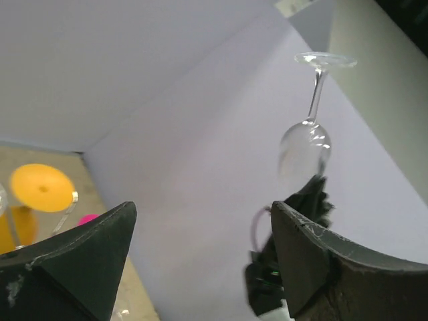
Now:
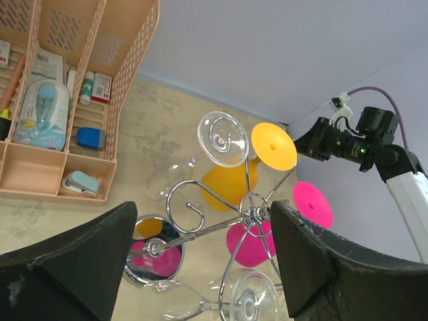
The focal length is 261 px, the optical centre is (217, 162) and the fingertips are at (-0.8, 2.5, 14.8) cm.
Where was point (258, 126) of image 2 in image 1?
[19, 170]
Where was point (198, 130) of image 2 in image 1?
out of view
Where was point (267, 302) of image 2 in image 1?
out of view
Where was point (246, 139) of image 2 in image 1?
[2, 188]
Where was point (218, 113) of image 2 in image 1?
out of view
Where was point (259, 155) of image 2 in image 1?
[26, 201]
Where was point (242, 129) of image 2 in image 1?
out of view
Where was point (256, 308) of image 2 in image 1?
out of view
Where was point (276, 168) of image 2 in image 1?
[51, 210]
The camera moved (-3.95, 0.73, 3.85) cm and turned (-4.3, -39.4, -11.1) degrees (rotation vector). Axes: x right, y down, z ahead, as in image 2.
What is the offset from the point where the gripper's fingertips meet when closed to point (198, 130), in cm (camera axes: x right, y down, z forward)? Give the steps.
Match in image 1: out of view, so can't triangulate
Depth ≈ 28.5 cm
Right of the camera = (x - centre x) × depth / focal length = (198 - 217) × 28.5 / 261 = -2.1 cm
Down from the camera = (y - centre y) × depth / focal length = (130 - 162) × 28.5 / 261 = -3.5 cm
From the fingertips = (right, down, depth) - fingertips = (-2.1, -3.5, 28.5) - (-0.8, 2.5, 14.8) = (-1.3, -6.0, 13.7) cm
Is that point where the fingertips would close? no
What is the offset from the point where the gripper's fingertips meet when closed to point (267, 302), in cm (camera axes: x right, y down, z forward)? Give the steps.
Match in image 1: out of view, so can't triangulate
Depth ≈ 26.4 cm
Right of the camera = (x - centre x) × depth / focal length = (267 - 217) × 26.4 / 261 = 5.1 cm
Down from the camera = (y - centre y) × depth / focal length = (302 - 162) × 26.4 / 261 = 14.2 cm
From the fingertips = (right, down, depth) - fingertips = (5.1, 14.2, 26.4) - (-0.8, 2.5, 14.8) = (5.9, 11.7, 11.6) cm
Is that point where the fingertips would close? no
